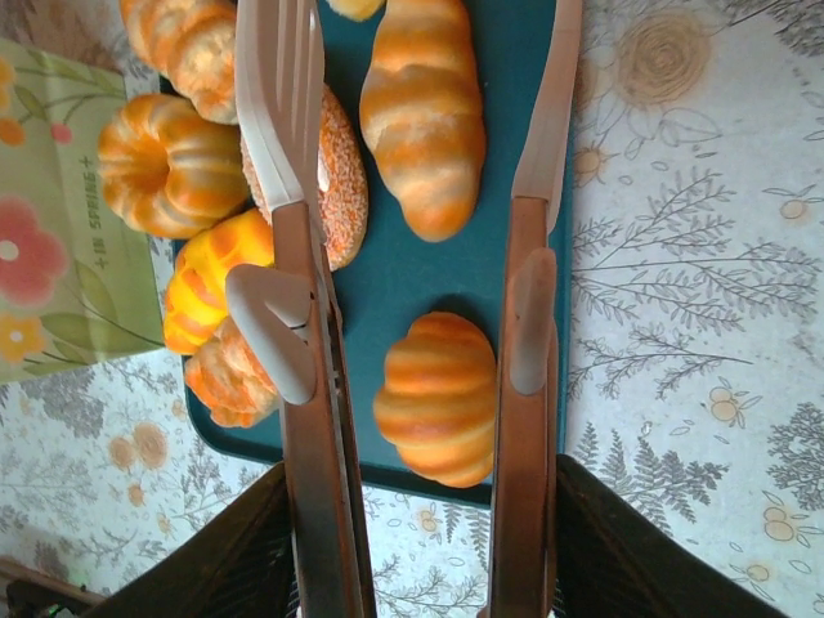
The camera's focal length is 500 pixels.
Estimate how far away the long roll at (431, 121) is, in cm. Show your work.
Real size ≈ 6.1 cm
Opposite edges: (359, 121), (483, 121)
Size in the image = 483 − 359 = 124 px
Depth = focal length × real size ÷ size in the image = 500 × 6.1 ÷ 124 = 24.6 cm
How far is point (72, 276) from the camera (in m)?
0.33
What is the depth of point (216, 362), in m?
0.29
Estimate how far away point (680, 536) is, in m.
0.25
